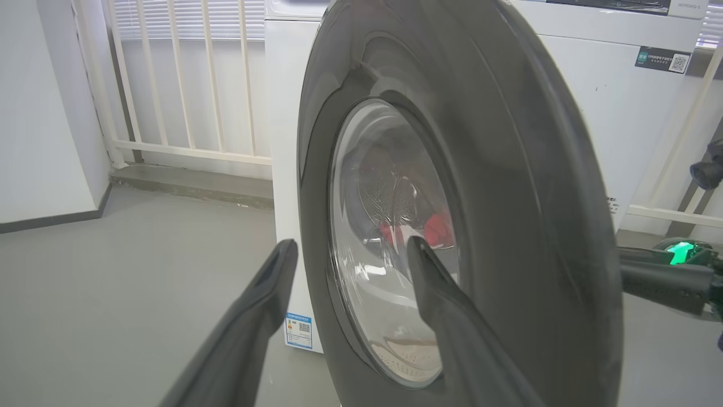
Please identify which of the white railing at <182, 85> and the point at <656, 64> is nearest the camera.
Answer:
The point at <656, 64> is closest.
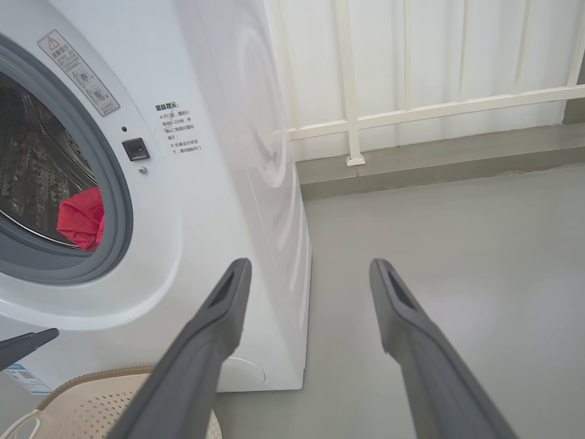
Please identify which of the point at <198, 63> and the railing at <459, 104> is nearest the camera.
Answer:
The point at <198, 63> is closest.
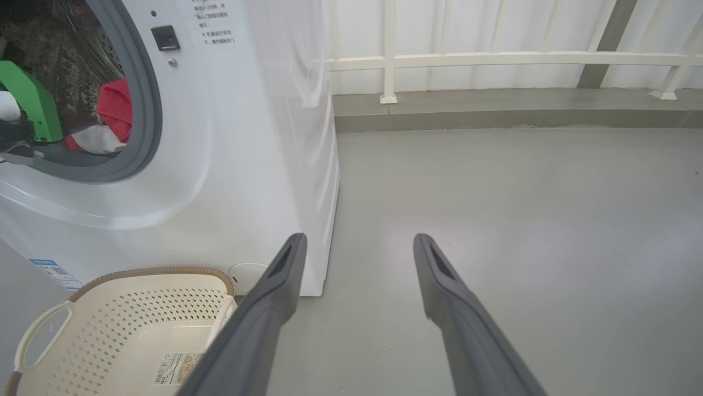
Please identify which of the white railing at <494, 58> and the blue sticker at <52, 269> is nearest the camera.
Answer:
The blue sticker is closest.
